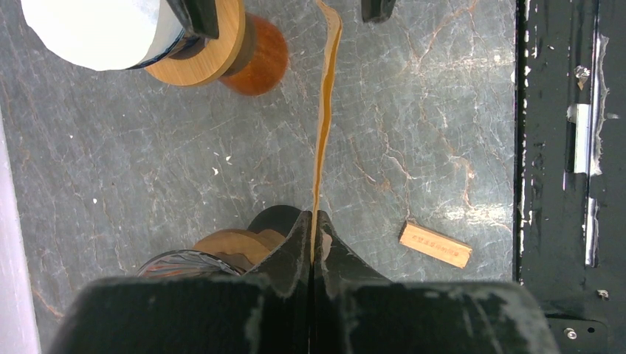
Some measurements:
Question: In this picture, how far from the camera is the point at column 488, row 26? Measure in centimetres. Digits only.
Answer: 32.7

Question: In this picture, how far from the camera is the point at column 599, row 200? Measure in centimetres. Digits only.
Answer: 32.1

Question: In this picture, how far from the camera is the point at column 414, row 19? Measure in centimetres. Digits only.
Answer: 34.1

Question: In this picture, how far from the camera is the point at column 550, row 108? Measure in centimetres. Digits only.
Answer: 32.4

